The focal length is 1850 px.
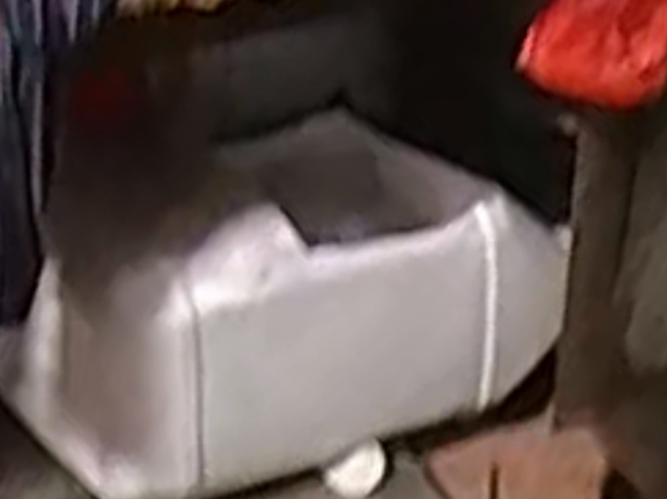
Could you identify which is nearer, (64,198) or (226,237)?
(226,237)

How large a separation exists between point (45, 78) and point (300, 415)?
9.23 inches

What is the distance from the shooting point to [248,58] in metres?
1.049

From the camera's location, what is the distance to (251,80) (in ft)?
3.451

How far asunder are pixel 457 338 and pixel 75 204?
0.221 meters

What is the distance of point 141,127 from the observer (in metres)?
1.011

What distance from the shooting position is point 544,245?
37.82 inches

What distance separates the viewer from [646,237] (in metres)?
0.914

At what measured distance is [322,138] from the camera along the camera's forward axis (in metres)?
1.063

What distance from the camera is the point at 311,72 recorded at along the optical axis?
3.515ft

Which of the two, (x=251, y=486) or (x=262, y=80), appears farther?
(x=262, y=80)

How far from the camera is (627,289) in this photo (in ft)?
3.087

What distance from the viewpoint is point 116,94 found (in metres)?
0.995

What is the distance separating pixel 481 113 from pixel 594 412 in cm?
22.6

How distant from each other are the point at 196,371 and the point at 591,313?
0.714 feet

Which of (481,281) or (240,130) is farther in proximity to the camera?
(240,130)

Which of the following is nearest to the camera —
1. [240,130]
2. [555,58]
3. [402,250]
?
[555,58]

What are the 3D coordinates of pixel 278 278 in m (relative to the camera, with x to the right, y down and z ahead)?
(-0.026, 0.014, 0.874)

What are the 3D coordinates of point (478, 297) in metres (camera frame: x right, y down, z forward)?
(0.071, 0.024, 0.929)

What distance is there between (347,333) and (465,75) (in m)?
0.272

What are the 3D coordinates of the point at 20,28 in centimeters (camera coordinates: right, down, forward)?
(-12.5, -8.9, 73.3)

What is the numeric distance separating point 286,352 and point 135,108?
19.6 centimetres

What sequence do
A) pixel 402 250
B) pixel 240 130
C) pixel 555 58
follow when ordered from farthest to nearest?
pixel 240 130 > pixel 402 250 > pixel 555 58
